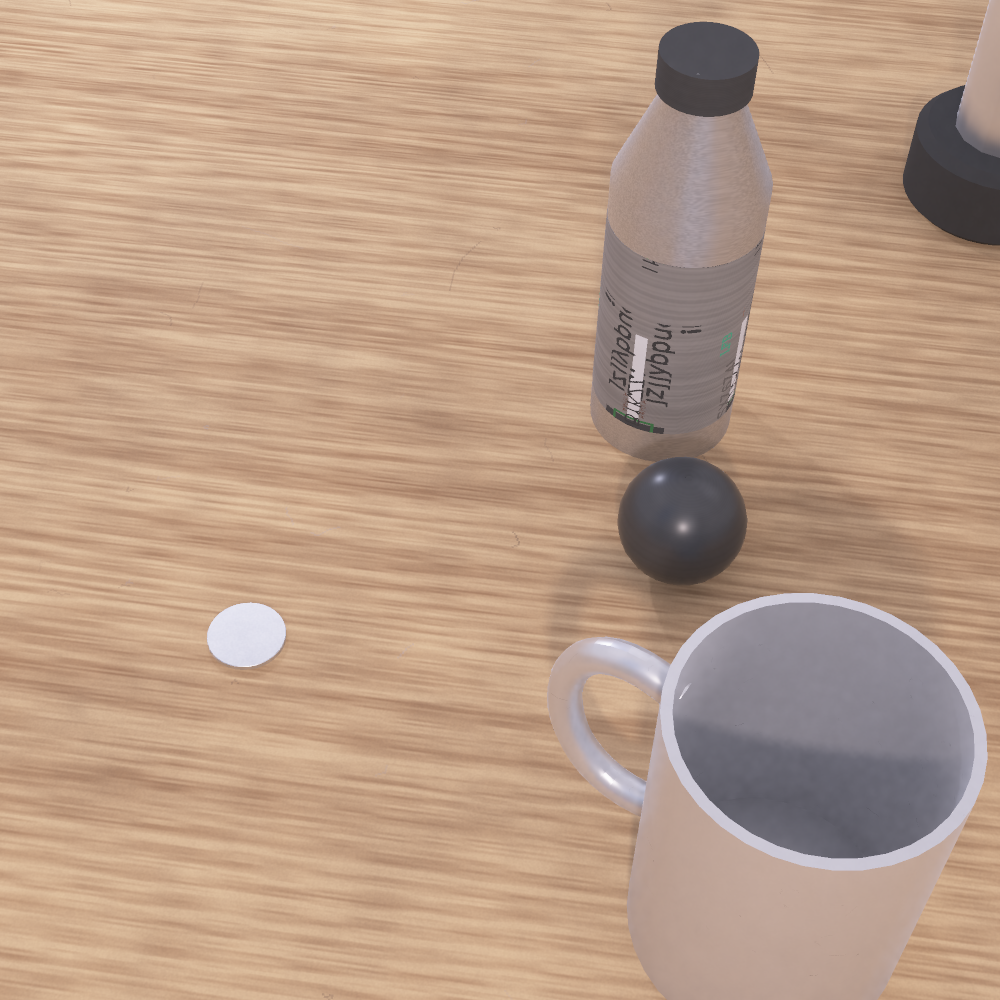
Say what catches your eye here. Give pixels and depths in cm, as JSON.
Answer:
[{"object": "mug", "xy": [799, 772], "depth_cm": 46.8}, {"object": "bottle", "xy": [682, 250], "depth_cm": 50.1}]

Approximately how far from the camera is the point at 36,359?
60.4 cm

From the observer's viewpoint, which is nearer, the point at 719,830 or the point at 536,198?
the point at 719,830

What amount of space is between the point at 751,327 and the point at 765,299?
0.02 meters

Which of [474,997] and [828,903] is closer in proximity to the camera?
[828,903]

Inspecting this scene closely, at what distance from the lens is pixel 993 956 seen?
456mm

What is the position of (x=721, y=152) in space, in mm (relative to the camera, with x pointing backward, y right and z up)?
(-484, 67, 105)

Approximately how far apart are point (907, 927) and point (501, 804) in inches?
5.17

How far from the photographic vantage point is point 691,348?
533mm

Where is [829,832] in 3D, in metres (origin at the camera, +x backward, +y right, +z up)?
(-0.476, 0.098, -0.099)

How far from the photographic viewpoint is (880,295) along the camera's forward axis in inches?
25.05

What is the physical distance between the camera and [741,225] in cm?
49.8

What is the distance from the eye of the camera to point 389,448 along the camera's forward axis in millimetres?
578

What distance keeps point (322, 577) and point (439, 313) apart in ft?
0.45

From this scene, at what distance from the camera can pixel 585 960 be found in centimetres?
45.3

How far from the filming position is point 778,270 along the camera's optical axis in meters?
0.65

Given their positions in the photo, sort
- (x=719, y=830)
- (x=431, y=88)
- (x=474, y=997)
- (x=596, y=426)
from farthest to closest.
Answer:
(x=431, y=88)
(x=596, y=426)
(x=474, y=997)
(x=719, y=830)

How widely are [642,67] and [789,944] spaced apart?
0.46 m
